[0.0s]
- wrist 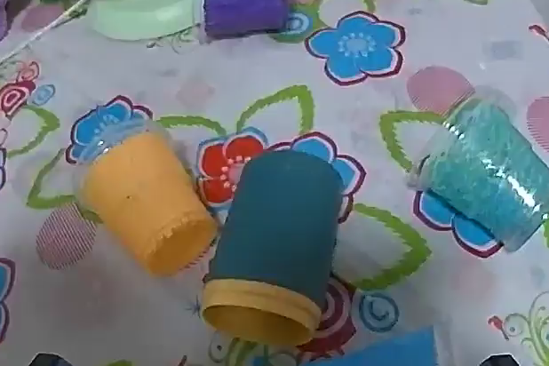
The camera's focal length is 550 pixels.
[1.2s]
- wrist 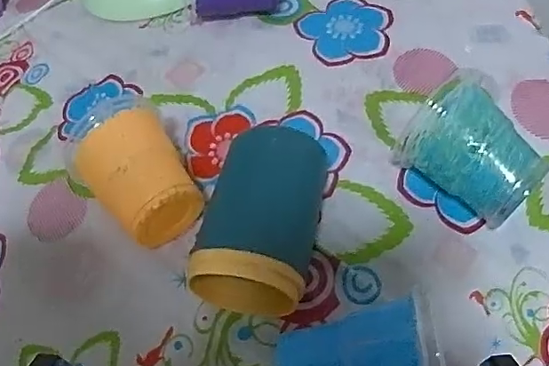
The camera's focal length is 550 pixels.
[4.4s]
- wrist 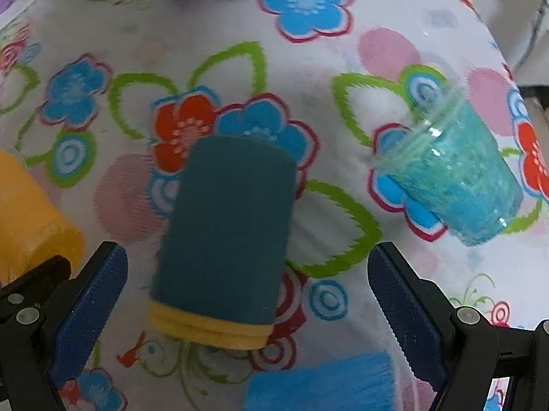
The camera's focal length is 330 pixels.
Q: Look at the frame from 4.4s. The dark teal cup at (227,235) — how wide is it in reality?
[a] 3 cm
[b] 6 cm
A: b
